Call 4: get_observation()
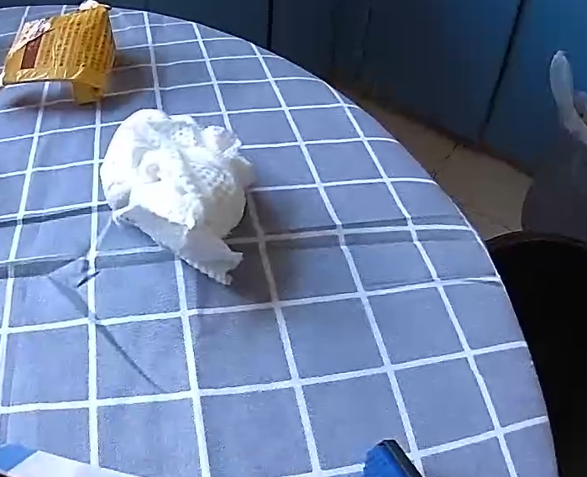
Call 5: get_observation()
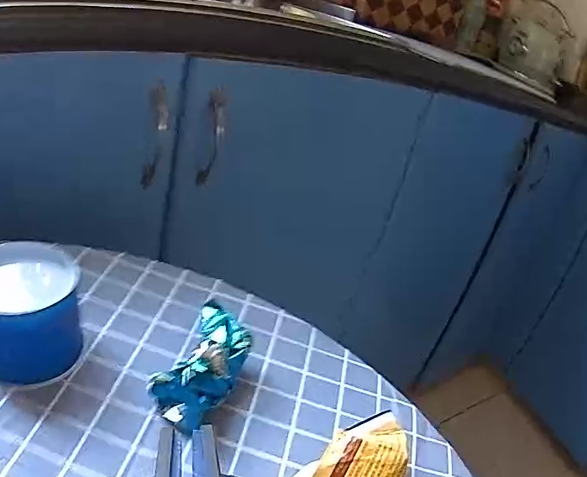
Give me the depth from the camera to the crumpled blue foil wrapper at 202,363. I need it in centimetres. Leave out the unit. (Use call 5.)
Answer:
28.2
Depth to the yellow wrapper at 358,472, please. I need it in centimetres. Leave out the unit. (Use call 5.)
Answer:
24.7
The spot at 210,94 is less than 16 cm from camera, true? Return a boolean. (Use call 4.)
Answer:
false
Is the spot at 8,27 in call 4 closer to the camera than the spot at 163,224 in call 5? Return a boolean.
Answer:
true
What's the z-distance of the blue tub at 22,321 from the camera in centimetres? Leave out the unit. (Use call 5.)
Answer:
24.4
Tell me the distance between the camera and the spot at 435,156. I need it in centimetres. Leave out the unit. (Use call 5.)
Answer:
79.6
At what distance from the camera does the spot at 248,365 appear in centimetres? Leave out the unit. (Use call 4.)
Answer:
13.6
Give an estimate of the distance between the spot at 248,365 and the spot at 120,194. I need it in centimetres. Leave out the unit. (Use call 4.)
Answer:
6.5
